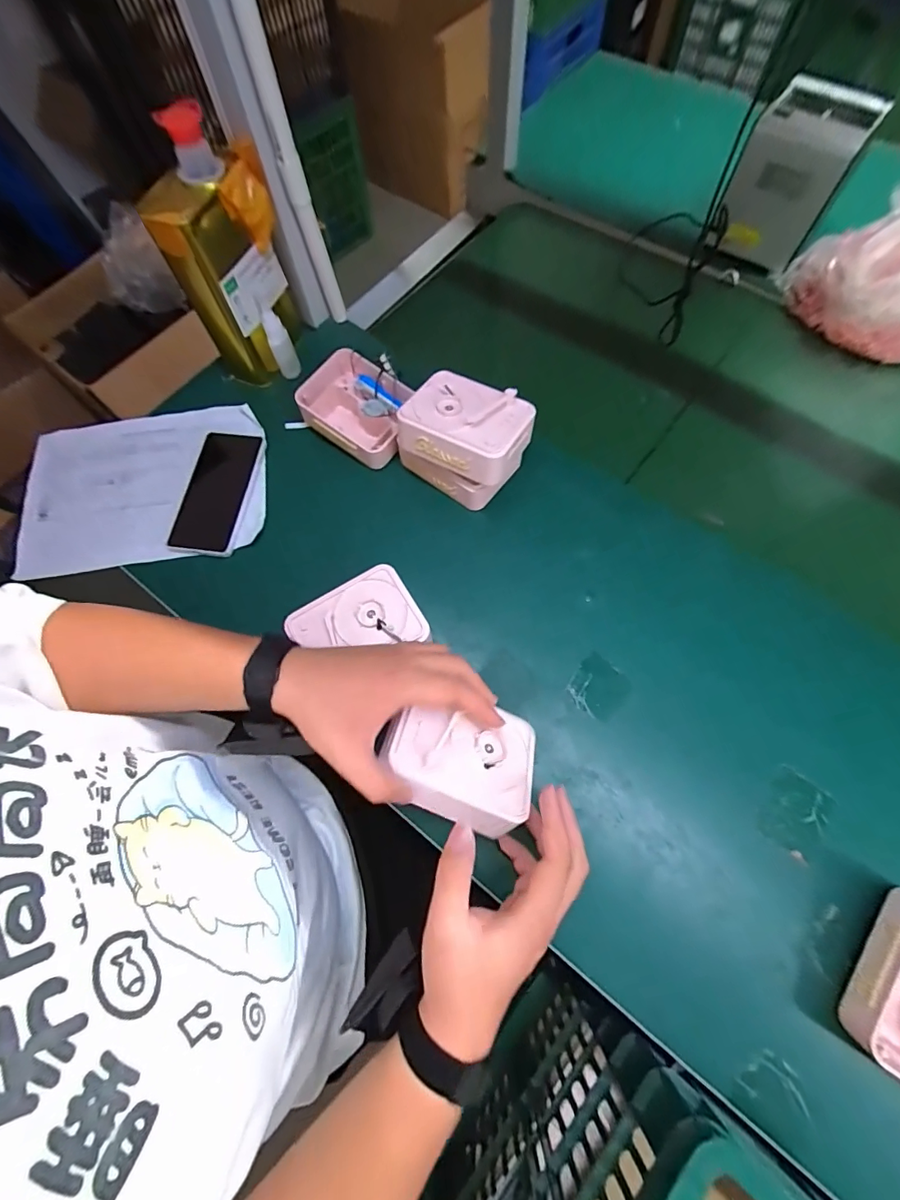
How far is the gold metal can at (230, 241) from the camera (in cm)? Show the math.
Edge pixels: (175, 101), (259, 383)
True size ≈ 33.1 cm
Apparent size = √((259 − 175)² + (383 − 101)²) = 294 px
Focal length ≈ 470 px
Distance = focal length × true size / apparent size = 470 × 33.1 / 294 = 52.9 cm
